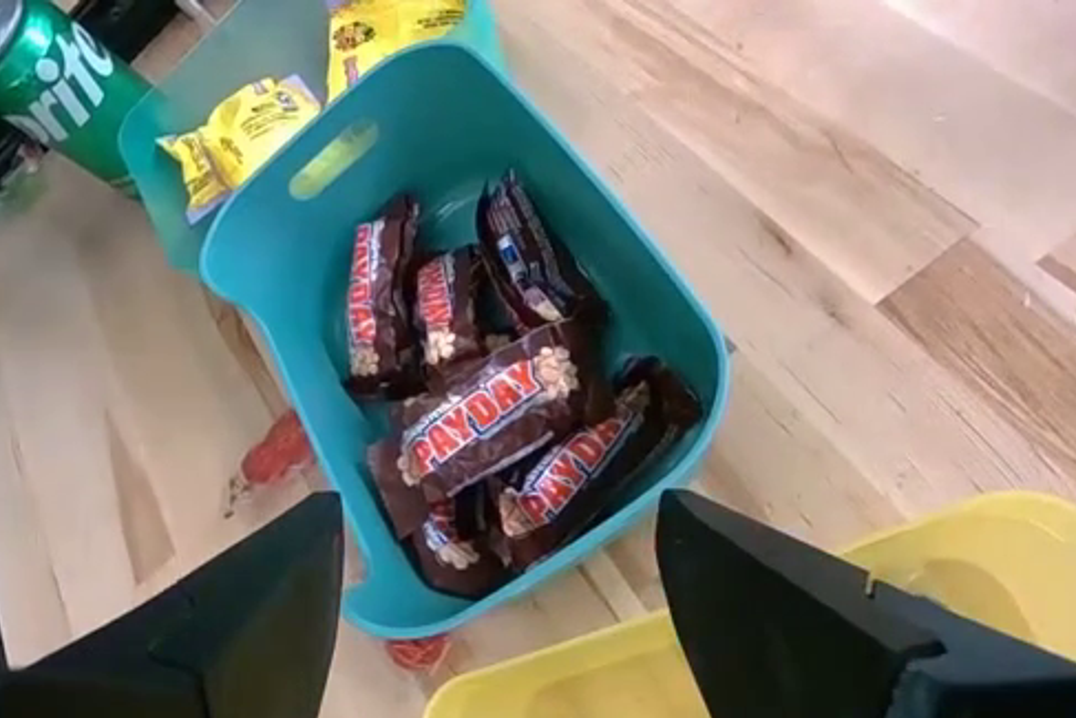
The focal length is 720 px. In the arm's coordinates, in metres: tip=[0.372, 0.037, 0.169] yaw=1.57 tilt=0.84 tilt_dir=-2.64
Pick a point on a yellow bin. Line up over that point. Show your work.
Yellow bin: at (1015, 555)
Spot straight below the gripper: (707, 601)
Offset right in the picture ≈ 0.084 m
Offset up in the picture ≈ 0.004 m
Picture right, in the arm's axes = (cos(yaw), sin(yaw)) = (cos(1.57), sin(1.57)) = (0.001, 1.000)
Picture up, in the arm's axes = (-sin(yaw), cos(yaw)) = (-1.000, 0.001)
Move = offset right × picture right + offset up × picture up = 0.084 × (0.001, 1.000) + 0.004 × (-1.000, 0.001) = (-0.004, 0.084) m
New position = tip + move = (0.372, 0.037) + (-0.004, 0.084) = (0.368, 0.121) m
Distance to move = √((-0.004)² + 0.084²) = 0.084 m
Lined up before moving (within 0.02 m)? 0.084 ≥ 0.02, so no
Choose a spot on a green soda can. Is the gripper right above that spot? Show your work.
Green soda can: at (43, 76)
Spot straight below the gripper: (707, 601)
Offset right in the picture ≈ -0.273 m
Offset up in the picture ≈ 0.260 m
Picture right, in the arm's axes = (cos(yaw), sin(yaw)) = (cos(1.57), sin(1.57)) = (0.001, 1.000)
Picture up, in the arm's axes = (-sin(yaw), cos(yaw)) = (-1.000, 0.001)
Move = offset right × picture right + offset up × picture up = -0.273 × (0.001, 1.000) + 0.260 × (-1.000, 0.001) = (-0.260, -0.273) m
New position = tip + move = (0.372, 0.037) + (-0.260, -0.273) = (0.112, -0.236) m
Distance to move = √((-0.260)² + (-0.273)²) = 0.377 m
Lined up (within 0.02 m)? 0.377 ≥ 0.02, so no
